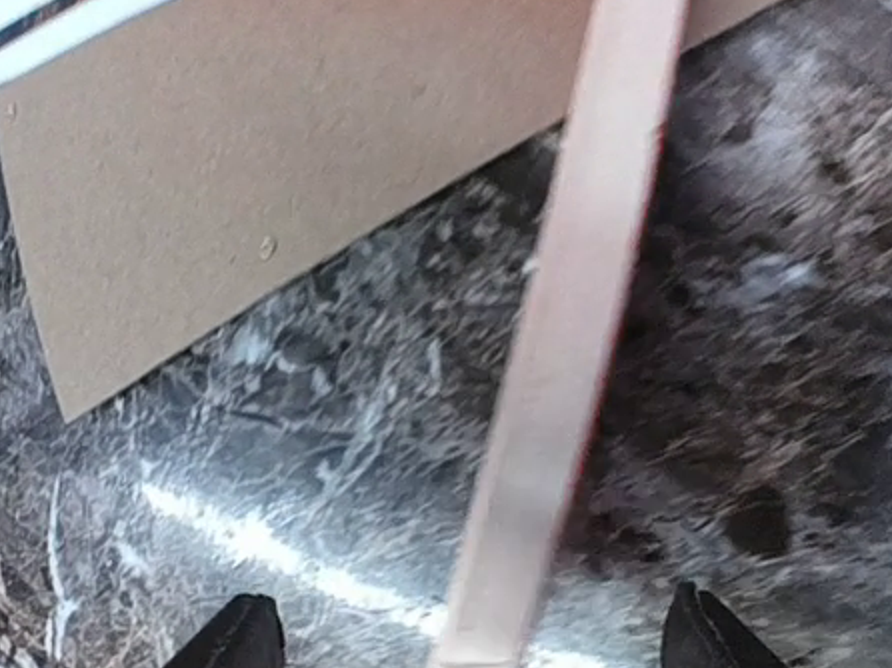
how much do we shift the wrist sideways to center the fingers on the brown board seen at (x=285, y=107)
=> Left 5.1 centimetres
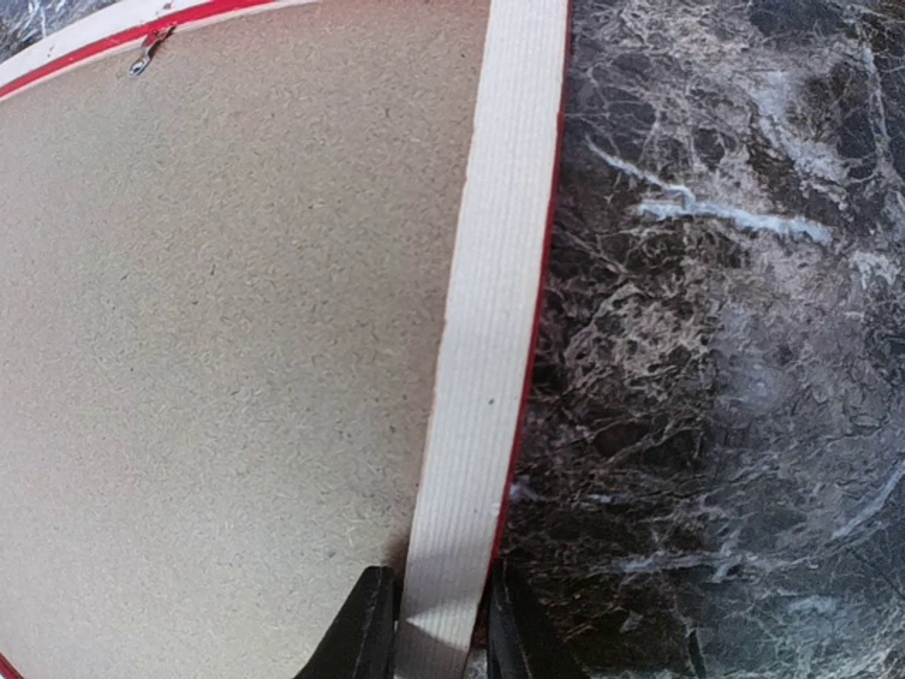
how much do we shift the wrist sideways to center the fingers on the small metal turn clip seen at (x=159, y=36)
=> Left 9.9 centimetres
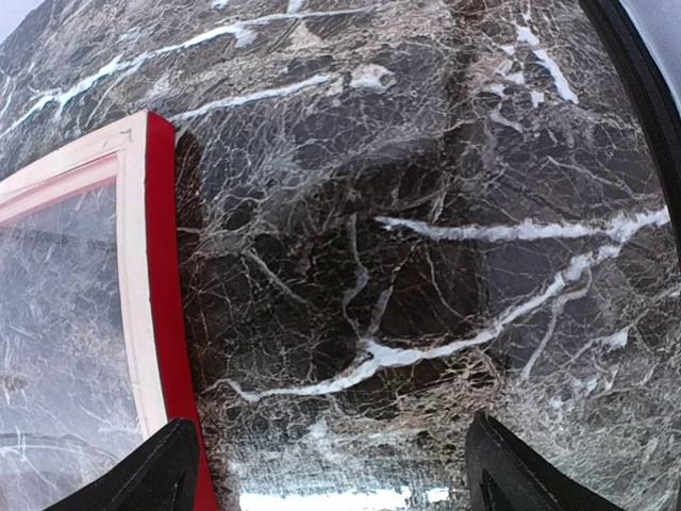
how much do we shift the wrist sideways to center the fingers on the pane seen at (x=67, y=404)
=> Left 15.0 centimetres
